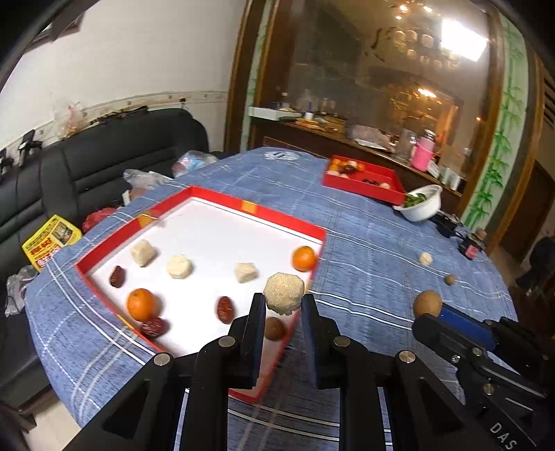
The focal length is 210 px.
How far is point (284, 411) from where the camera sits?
0.144 meters

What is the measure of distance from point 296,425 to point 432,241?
1.593 ft

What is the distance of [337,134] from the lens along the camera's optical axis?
897mm

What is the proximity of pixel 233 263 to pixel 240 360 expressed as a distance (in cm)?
20.0

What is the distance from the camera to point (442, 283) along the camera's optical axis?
311mm

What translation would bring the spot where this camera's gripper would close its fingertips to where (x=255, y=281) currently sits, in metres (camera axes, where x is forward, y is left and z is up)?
(0.120, 0.028, -0.007)

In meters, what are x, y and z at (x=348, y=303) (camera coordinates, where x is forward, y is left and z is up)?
(0.250, -0.087, -0.071)

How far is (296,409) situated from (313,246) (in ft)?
0.760

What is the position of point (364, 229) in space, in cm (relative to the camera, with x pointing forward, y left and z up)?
(39.9, -17.0, 3.3)

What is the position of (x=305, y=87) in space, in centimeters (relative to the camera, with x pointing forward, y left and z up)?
(102.9, -16.0, 96.4)

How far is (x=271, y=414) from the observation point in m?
0.141

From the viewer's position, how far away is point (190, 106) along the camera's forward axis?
1.155m

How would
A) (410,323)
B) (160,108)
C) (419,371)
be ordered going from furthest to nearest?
(160,108), (410,323), (419,371)

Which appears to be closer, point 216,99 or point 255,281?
point 255,281

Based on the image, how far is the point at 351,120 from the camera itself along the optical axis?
830 millimetres

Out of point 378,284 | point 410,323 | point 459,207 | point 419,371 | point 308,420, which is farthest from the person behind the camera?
point 459,207

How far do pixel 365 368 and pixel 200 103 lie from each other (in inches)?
65.78

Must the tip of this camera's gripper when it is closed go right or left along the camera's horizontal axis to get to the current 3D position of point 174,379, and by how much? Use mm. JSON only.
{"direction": "left", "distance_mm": 38}

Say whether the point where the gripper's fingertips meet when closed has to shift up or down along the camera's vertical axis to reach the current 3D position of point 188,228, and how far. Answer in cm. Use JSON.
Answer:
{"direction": "up", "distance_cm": 6.2}

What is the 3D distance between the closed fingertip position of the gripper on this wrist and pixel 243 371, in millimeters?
65

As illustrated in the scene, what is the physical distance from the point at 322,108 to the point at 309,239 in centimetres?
106.1

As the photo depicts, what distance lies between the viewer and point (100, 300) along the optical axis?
17.9cm

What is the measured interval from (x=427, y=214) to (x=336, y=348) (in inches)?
19.82

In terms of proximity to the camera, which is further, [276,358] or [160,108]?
[160,108]

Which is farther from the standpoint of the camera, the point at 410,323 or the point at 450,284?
the point at 450,284

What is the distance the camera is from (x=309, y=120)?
0.962 metres

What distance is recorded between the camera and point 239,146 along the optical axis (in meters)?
1.420
